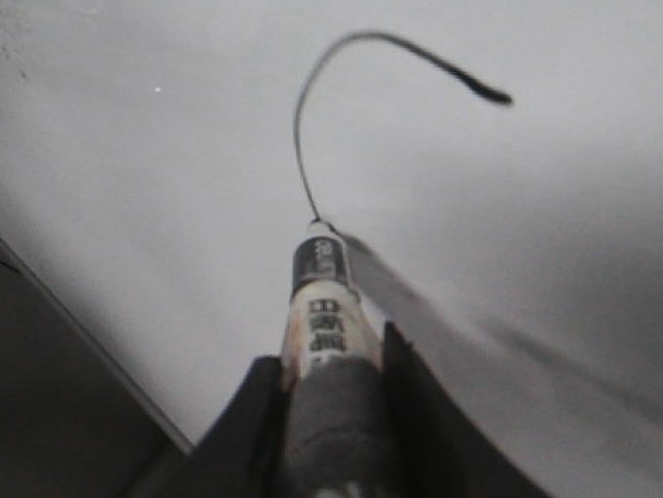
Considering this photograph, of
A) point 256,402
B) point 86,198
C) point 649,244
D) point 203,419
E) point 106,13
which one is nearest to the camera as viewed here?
point 256,402

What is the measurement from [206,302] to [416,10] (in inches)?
7.56

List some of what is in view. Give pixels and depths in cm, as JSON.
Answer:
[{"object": "marker", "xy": [322, 296], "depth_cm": 13.6}, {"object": "board", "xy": [584, 23], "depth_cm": 11.9}]

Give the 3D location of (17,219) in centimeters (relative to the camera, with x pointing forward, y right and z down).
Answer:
(51.9, -23.4, -2.2)

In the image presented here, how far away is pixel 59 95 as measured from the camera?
12.65 inches

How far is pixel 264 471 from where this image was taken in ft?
0.264

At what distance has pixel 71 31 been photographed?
280 mm

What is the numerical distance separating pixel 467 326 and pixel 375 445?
10.2 cm

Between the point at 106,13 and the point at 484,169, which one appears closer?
the point at 484,169

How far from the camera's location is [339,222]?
203 mm

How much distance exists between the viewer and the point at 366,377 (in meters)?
0.103

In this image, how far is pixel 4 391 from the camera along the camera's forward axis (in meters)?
0.983

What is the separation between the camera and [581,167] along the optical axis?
133 millimetres

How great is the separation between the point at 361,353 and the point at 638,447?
0.080 metres

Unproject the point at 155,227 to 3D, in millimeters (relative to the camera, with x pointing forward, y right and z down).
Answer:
(311, -79, -10)

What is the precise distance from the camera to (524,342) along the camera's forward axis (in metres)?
0.168

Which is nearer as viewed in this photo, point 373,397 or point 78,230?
point 373,397

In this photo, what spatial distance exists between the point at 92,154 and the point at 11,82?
0.081 meters
